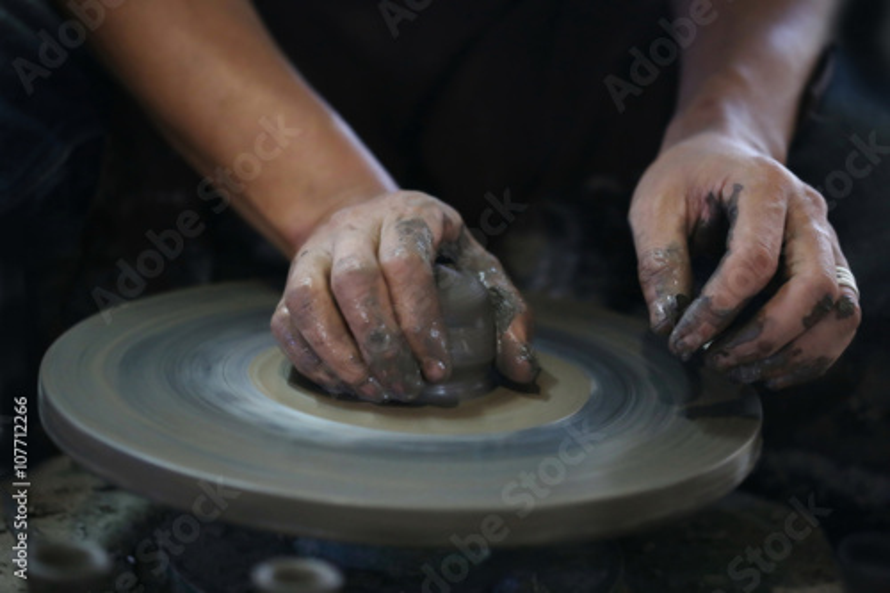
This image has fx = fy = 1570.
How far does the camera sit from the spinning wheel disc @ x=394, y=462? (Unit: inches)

30.5 in

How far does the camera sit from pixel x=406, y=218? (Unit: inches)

34.1 in

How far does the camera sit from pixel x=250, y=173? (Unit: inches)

38.1 in

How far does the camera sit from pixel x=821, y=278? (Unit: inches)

32.9 in

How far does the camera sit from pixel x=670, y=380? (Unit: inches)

35.5 in

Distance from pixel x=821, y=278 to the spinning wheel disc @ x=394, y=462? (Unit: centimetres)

25.0 cm

